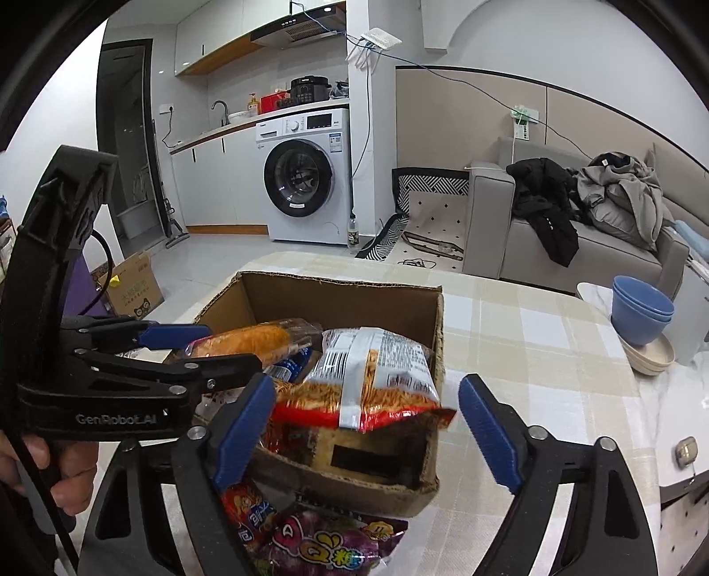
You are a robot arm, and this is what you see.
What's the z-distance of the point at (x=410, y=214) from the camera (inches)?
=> 81.6 inches
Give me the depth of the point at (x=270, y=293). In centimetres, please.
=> 26.9 centimetres
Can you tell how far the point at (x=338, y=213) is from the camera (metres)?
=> 1.738 metres
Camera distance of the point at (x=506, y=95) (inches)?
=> 50.3 inches
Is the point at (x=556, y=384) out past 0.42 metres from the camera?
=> Nope
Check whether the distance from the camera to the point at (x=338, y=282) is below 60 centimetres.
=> Yep
